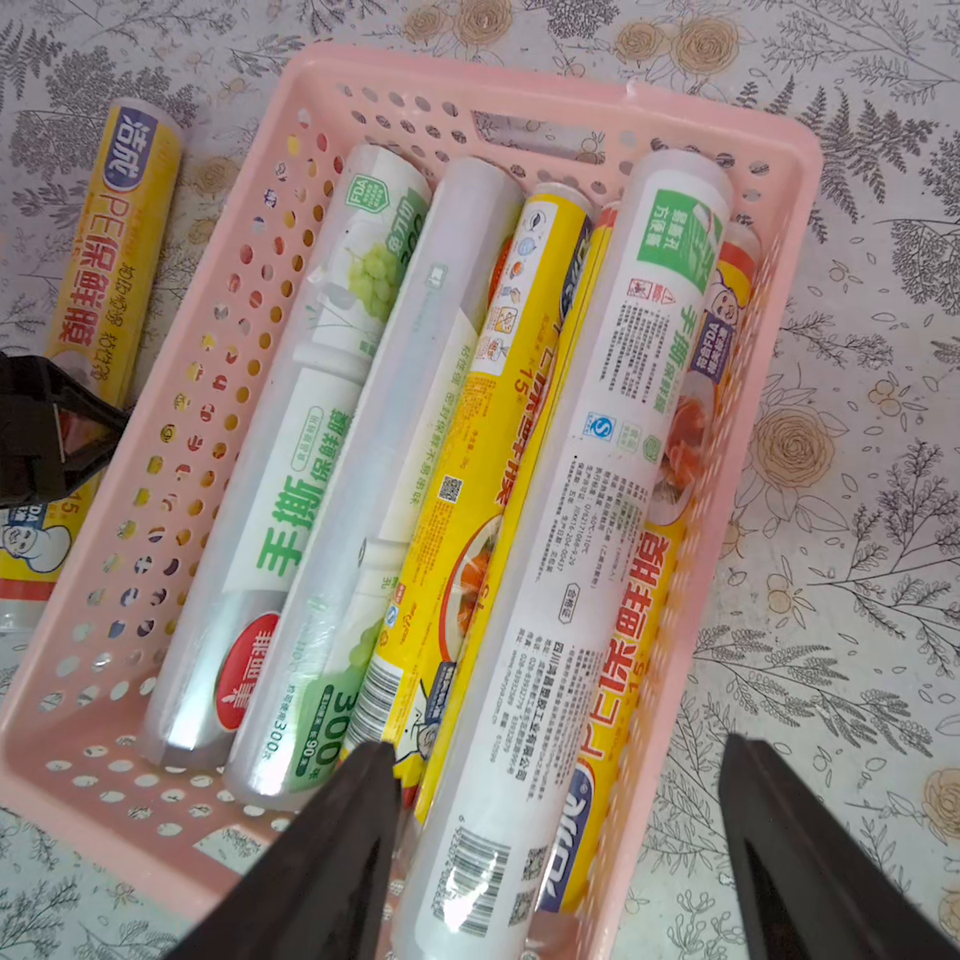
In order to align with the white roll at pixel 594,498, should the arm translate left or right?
right
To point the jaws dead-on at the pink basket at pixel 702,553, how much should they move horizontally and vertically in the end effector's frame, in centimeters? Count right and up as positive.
5.3, -2.6
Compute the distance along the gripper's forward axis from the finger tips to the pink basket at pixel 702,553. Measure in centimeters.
10.4
